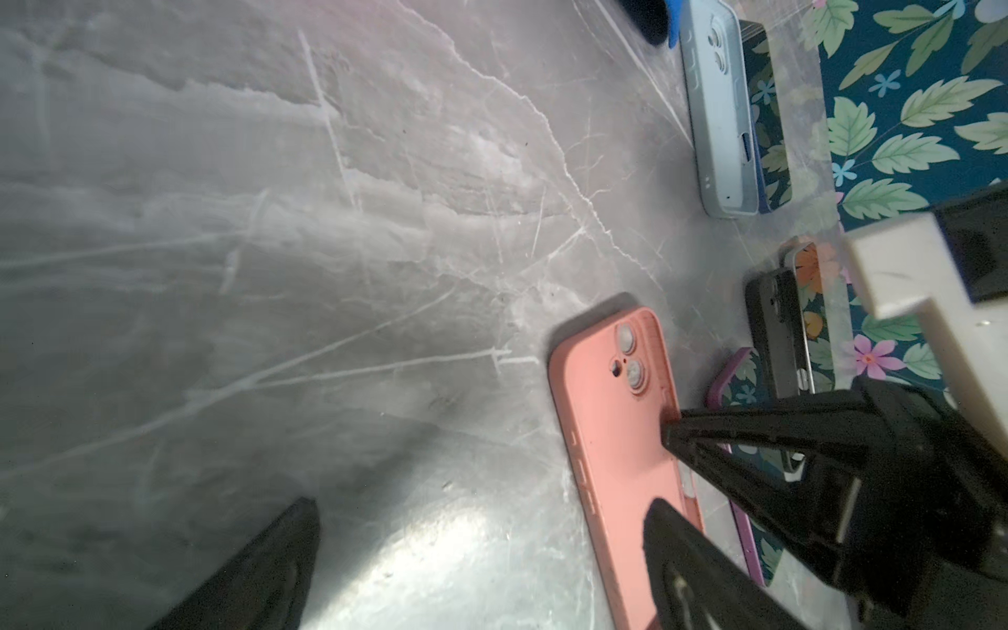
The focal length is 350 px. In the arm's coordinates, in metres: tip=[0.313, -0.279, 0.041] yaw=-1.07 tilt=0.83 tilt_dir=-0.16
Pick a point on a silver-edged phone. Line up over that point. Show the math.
Silver-edged phone: pixel (812, 322)
Spot straight below the gripper: (431, 493)
Error right in the image ≈ 0.409 m
Error up in the image ≈ 0.084 m
Image right, in the arm's axes = (cos(yaw), sin(yaw)) = (cos(-1.07), sin(-1.07)) = (0.480, -0.877)
Image up, in the arm's axes = (-sin(yaw), cos(yaw)) = (0.877, 0.480)
Move = error right × image right + error up × image up = 0.409 × (0.480, -0.877) + 0.084 × (0.877, 0.480) = (0.270, -0.318) m
Target = tip + move = (0.313, -0.279) + (0.270, -0.318) = (0.583, -0.597) m
Length of the move = √(0.270² + (-0.318)²) = 0.417 m
Lined up before the move (within 0.02 m)? 0.417 ≥ 0.02, so no
